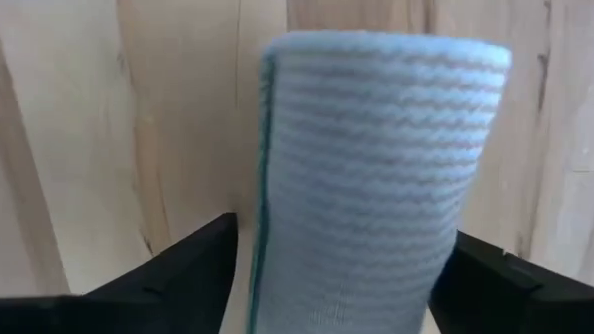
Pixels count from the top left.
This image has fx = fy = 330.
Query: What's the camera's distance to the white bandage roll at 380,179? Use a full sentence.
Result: The estimated depth of the white bandage roll at 380,179 from the camera is 66 mm.
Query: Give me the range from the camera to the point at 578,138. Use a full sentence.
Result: The point at 578,138 appears at a camera distance of 102 mm.
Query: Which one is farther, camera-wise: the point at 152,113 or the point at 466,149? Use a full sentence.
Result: Out of the point at 152,113 and the point at 466,149, the one further from the camera is the point at 152,113.
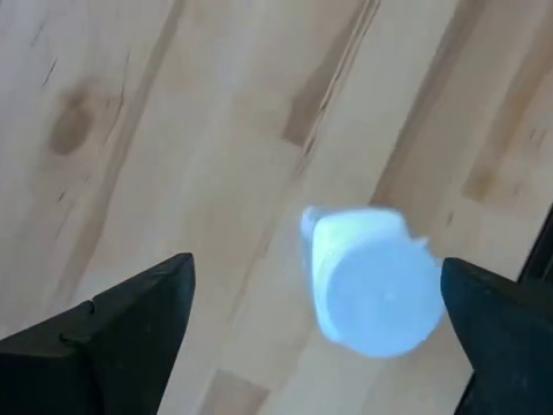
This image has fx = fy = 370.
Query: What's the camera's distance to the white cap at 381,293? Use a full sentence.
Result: The estimated depth of the white cap at 381,293 from the camera is 118 mm.
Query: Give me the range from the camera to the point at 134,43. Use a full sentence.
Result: The point at 134,43 appears at a camera distance of 192 mm.
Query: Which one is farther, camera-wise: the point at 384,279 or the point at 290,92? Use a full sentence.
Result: Out of the point at 384,279 and the point at 290,92, the one further from the camera is the point at 290,92.
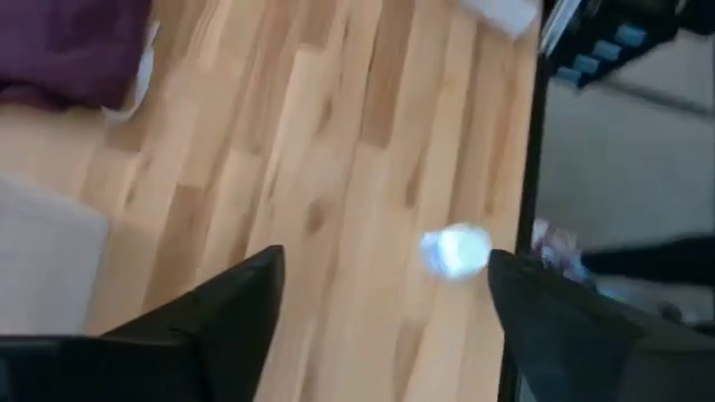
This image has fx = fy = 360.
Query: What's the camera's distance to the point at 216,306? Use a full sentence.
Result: The estimated depth of the point at 216,306 from the camera is 67 mm.
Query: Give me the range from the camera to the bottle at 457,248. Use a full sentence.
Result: The bottle at 457,248 appears at a camera distance of 358 mm.
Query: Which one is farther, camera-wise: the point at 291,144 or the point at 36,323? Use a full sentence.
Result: Out of the point at 291,144 and the point at 36,323, the one further from the camera is the point at 291,144.
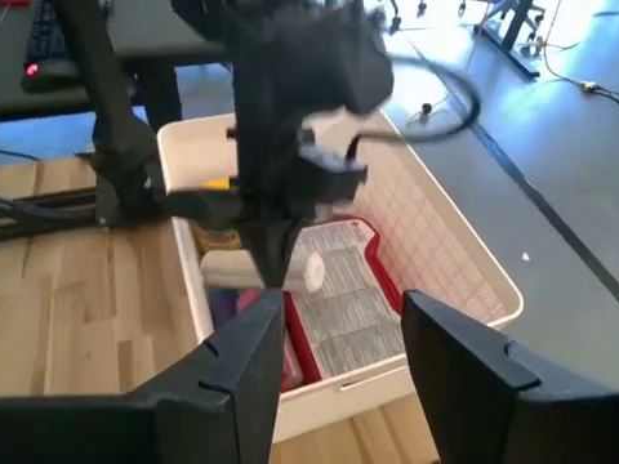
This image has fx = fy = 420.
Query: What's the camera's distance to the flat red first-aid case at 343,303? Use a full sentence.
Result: The estimated depth of the flat red first-aid case at 343,303 from the camera is 530 mm.
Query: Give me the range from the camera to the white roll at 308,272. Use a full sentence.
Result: The white roll at 308,272 appears at a camera distance of 532 mm.
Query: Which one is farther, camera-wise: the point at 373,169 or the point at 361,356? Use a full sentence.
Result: Out of the point at 373,169 and the point at 361,356, the one further from the camera is the point at 373,169.
